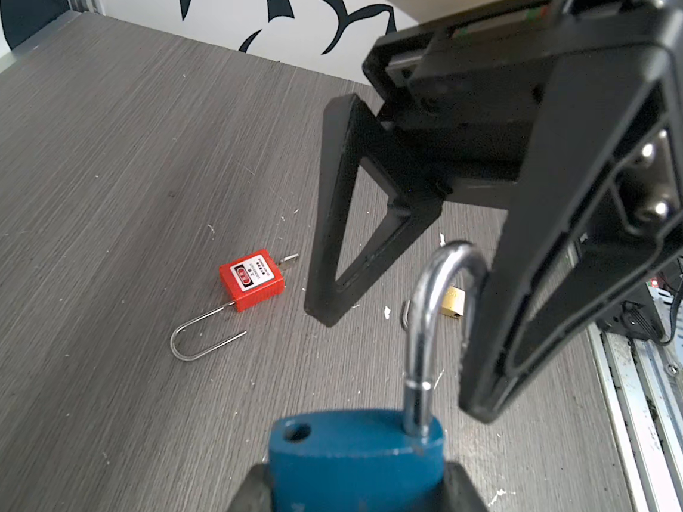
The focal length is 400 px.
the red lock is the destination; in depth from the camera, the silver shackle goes farther
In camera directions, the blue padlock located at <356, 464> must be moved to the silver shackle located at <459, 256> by 2.4 cm to the right, 4.0 cm up and 1.3 cm forward.
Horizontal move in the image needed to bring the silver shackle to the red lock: left.
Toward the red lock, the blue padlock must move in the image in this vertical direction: up.
